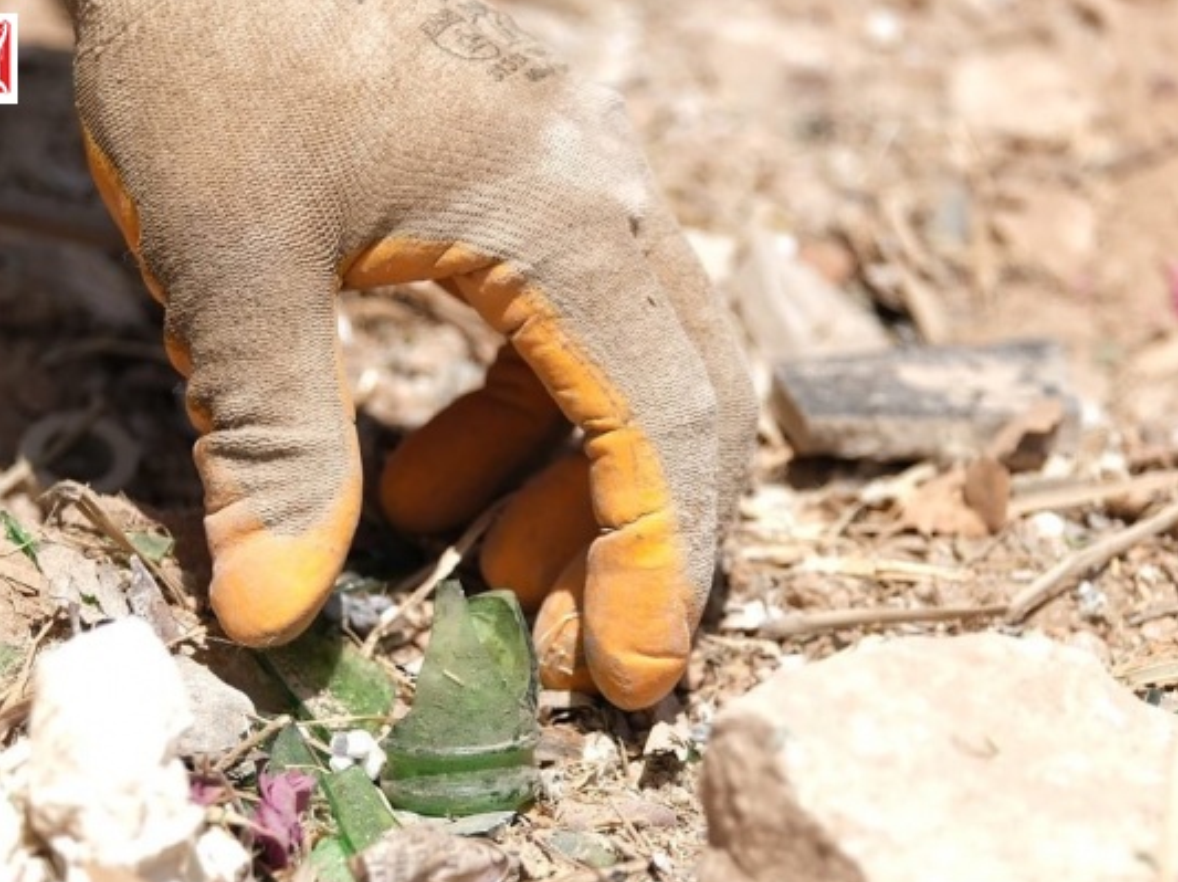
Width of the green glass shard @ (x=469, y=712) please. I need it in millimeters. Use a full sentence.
A grasp on the green glass shard @ (x=469, y=712) requires a jaw opening of about 24 mm.

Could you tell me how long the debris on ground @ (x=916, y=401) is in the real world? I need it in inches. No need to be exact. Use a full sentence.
Physically, the debris on ground @ (x=916, y=401) is about 3 in in length.

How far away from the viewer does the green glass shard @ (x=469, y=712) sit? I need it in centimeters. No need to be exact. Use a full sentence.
The green glass shard @ (x=469, y=712) is at a depth of 50 cm.

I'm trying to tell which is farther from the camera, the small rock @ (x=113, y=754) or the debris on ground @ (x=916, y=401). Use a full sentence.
Of the small rock @ (x=113, y=754) and the debris on ground @ (x=916, y=401), the camera is farther from the debris on ground.

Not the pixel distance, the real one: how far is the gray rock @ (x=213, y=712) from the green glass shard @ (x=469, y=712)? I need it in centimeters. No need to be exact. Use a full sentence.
Measured point to point, the gray rock @ (x=213, y=712) and the green glass shard @ (x=469, y=712) are 5 cm apart.

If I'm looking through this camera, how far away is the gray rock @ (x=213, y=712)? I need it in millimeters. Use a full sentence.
The gray rock @ (x=213, y=712) is at a depth of 487 mm.

